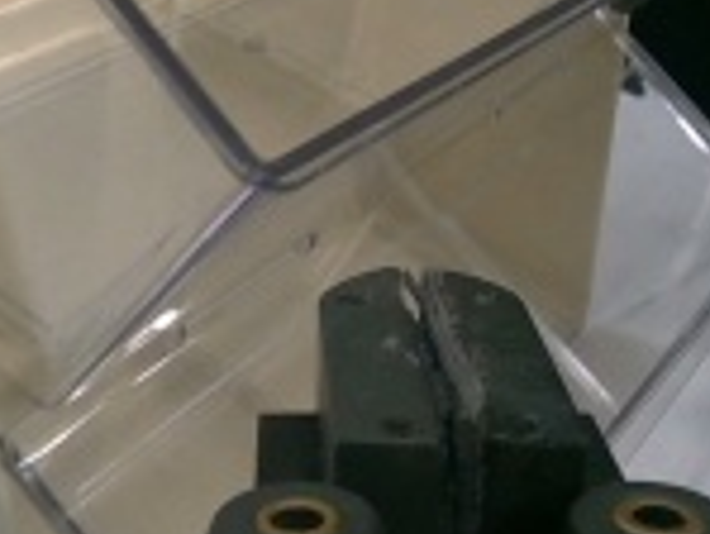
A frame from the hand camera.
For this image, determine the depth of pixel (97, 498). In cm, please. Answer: From where the picture was taken, pixel (97, 498) is about 18.5 centimeters away.
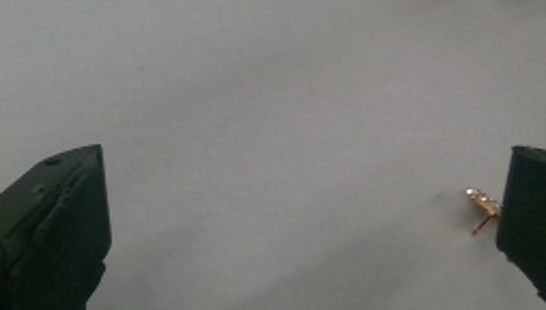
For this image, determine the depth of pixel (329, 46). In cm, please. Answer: From where the picture was taken, pixel (329, 46) is about 15.8 centimeters away.
